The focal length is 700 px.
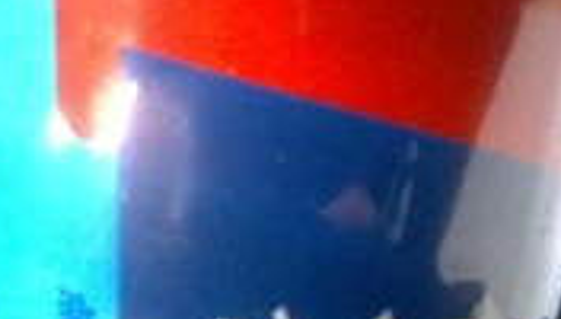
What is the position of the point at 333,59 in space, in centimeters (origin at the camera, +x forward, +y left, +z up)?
(5.2, -0.3, 0.7)

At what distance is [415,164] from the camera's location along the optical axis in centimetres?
5.6

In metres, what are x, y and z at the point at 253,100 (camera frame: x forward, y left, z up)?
(0.051, 0.002, 0.004)

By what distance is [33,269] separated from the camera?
52mm

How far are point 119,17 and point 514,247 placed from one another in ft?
0.12

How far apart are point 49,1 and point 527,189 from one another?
1.59 inches

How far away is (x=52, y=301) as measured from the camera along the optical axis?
52mm

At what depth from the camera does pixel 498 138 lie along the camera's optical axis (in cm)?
5.9

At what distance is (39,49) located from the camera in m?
0.05

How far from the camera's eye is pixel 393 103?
0.05 m

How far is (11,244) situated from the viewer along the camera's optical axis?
0.05 metres

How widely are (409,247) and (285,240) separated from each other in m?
0.01

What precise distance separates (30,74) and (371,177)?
1.05 inches

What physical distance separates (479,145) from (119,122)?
28 millimetres

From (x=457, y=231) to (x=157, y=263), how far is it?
24mm

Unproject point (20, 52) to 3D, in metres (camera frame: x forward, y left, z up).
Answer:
(0.050, 0.019, 0.008)

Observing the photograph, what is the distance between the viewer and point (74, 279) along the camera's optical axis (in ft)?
0.17

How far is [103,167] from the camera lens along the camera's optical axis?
0.05 metres
